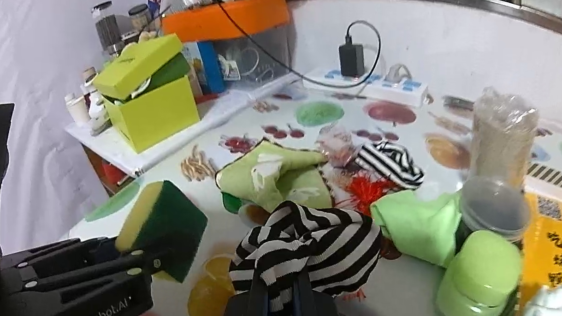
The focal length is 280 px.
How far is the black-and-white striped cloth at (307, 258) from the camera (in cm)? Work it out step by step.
Real size ≈ 4.9 cm
Opposite edges: (273, 211), (334, 295)
Size in the image = √((334 - 273)² + (295 - 211)²) = 104 px
Depth = focal length · real size / size in the image = 280 · 4.9 / 104 = 13.2 cm
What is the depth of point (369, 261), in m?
0.13
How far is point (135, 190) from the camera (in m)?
0.35
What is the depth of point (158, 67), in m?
0.43
